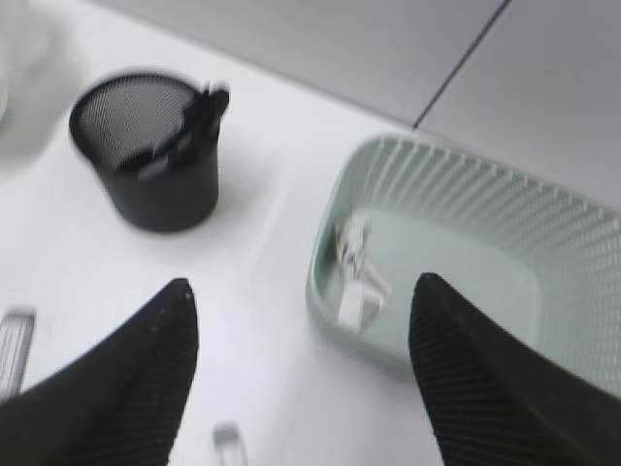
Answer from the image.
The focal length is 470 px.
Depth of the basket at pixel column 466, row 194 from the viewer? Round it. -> 14 inches
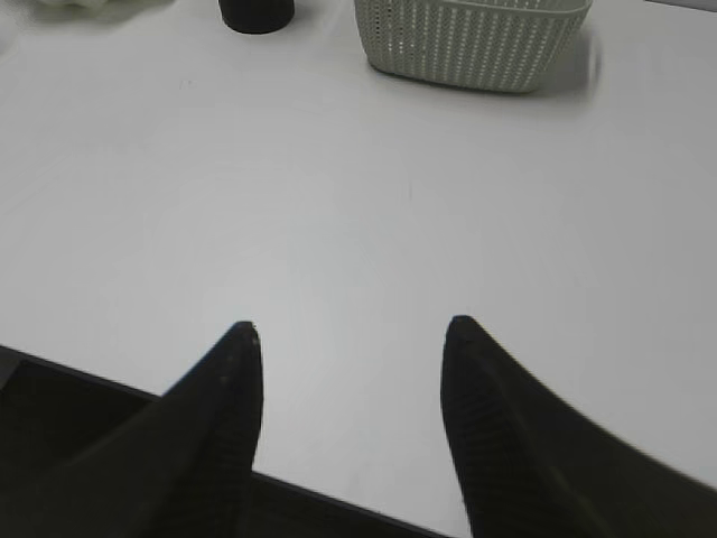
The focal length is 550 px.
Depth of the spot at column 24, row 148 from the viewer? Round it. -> 18 inches
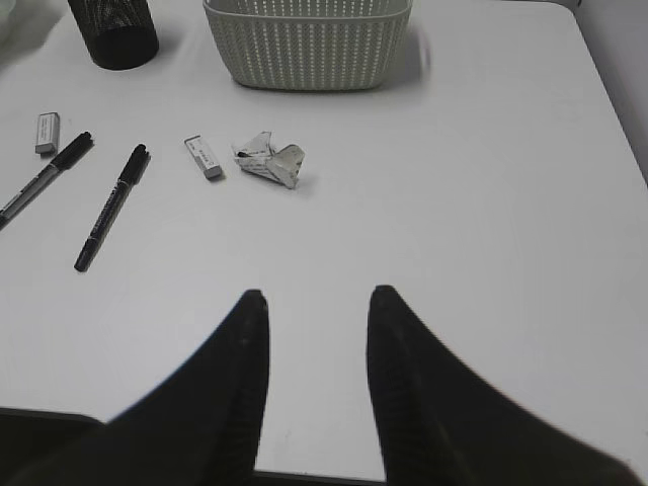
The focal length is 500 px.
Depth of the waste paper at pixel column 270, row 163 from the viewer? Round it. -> 17 inches
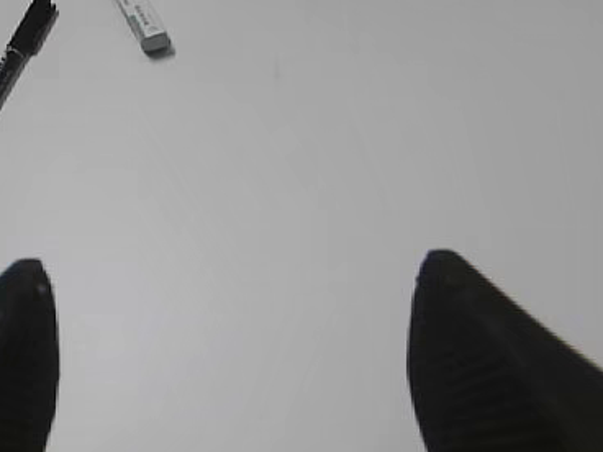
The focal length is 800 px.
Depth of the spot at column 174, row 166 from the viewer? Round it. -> 16 inches
